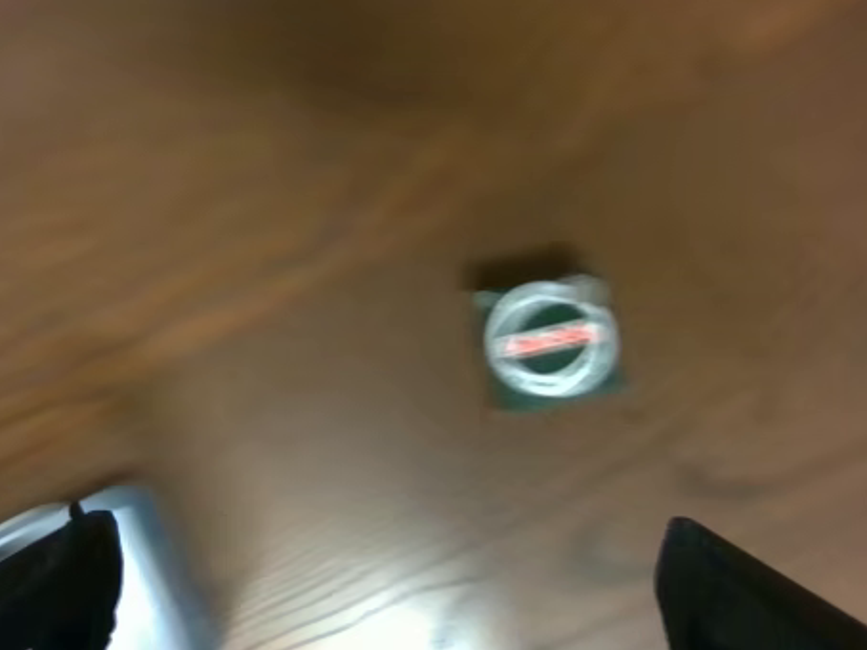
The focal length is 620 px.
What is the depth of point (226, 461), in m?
0.328
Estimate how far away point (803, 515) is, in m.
0.333
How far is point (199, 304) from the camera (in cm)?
32.7
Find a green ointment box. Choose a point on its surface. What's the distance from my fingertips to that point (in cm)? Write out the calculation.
Where the fingertips would meet: at (386, 565), depth ≈ 9.5 cm
Green ointment box: at (549, 327), depth ≈ 30.3 cm
Ahead = object depth − fingertip depth = 30.3 − 9.5 = 20.8 cm
Right of the fingertips ≈ 7.9 cm
Down from the fingertips ≈ -4.0 cm
Total distance = √(ahead² + right² + down²) = √(20.8² + 7.9² + (-4.0)²) = 22.6 cm
